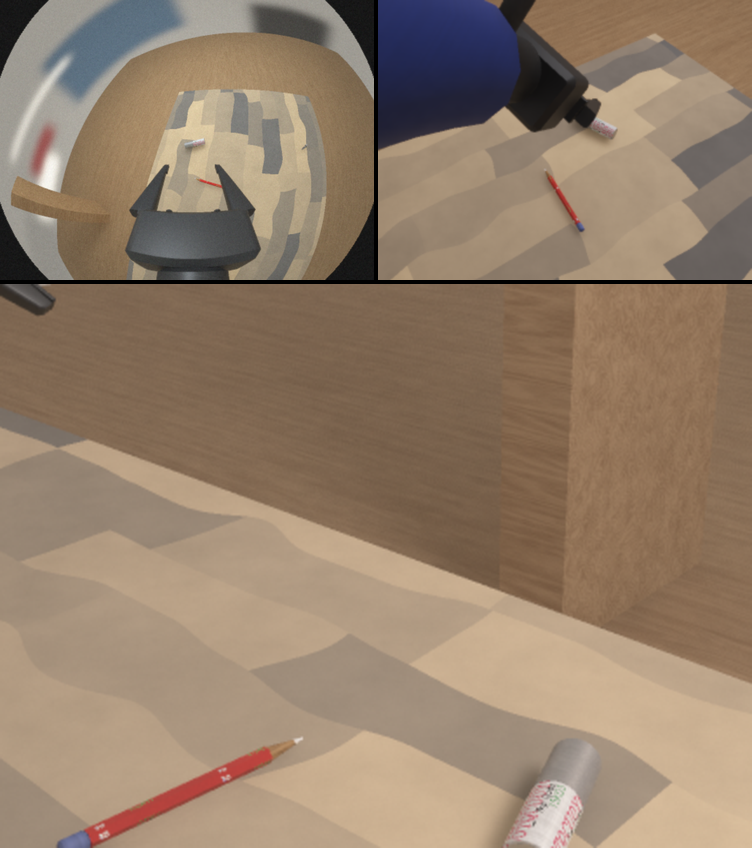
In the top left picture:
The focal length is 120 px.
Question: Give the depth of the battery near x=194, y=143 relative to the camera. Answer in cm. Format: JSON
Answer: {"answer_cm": 40.9}

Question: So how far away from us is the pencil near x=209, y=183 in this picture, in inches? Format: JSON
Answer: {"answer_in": 13.6}

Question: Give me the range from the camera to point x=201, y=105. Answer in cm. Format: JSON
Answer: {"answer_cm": 50.0}

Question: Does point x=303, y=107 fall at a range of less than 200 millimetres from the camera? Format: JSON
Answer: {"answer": false}

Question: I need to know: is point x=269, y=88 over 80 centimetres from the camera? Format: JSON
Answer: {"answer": true}

